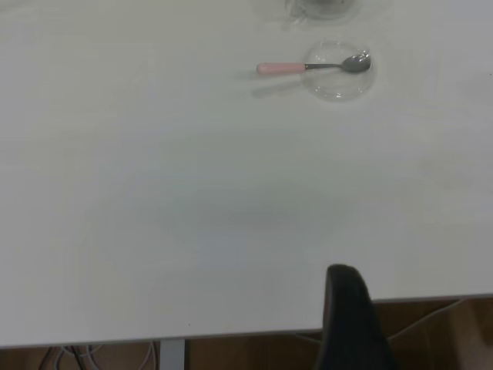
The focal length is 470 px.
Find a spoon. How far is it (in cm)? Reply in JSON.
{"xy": [358, 63], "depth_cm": 57.1}
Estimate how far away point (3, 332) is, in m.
0.447
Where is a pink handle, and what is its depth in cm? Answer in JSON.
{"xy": [264, 68], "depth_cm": 56.0}
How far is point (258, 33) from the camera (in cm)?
59.8
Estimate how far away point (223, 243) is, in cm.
48.0
